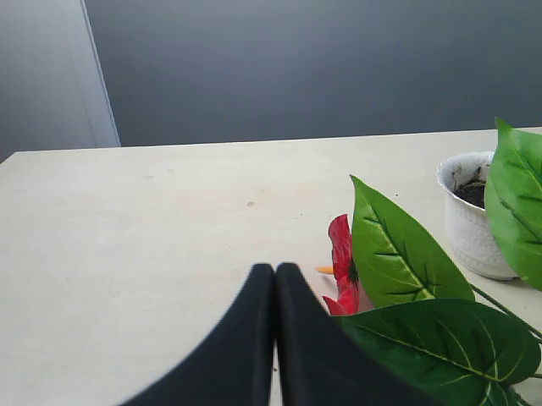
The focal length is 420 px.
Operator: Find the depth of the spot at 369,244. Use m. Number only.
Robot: 0.247
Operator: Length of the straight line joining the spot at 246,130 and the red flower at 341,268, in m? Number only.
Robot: 0.738
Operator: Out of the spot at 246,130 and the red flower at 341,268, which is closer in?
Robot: red flower at 341,268
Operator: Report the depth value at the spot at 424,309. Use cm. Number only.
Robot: 20.5
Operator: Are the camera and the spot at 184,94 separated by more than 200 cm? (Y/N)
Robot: N
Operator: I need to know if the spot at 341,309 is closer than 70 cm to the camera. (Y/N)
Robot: Y
